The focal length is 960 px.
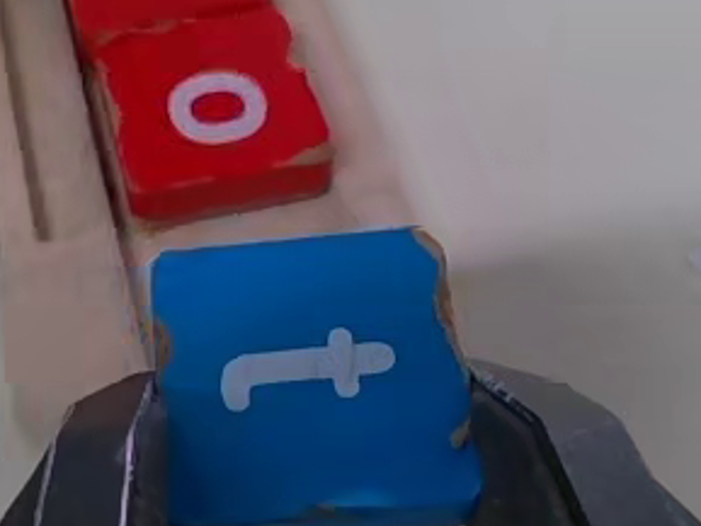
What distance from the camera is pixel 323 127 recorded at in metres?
0.14

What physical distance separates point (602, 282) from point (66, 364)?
0.07m

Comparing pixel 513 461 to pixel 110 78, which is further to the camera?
pixel 110 78

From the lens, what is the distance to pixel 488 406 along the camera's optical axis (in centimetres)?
8.8

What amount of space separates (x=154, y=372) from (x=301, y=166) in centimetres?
5.1

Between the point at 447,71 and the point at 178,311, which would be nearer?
the point at 178,311

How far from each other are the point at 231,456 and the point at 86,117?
7.2 cm

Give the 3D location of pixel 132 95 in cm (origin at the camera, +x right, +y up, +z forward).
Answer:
(-3.2, 2.5, 14.1)

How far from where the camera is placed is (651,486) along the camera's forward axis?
0.07m

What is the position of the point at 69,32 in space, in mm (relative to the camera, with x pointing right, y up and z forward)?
(-45, 37, 151)

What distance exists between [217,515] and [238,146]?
65 mm

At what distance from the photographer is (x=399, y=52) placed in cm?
15.8

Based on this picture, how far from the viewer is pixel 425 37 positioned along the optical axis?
6.30 inches

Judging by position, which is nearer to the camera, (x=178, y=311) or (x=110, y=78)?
(x=178, y=311)

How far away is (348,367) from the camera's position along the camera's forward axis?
0.09m

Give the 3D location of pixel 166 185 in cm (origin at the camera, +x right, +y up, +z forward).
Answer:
(-2.6, 1.1, 13.3)

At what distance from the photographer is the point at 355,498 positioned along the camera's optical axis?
0.09 metres

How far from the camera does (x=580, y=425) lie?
0.08 m

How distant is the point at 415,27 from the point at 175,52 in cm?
4.0

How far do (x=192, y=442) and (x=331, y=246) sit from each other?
2.6 cm

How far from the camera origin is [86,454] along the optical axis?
76 mm
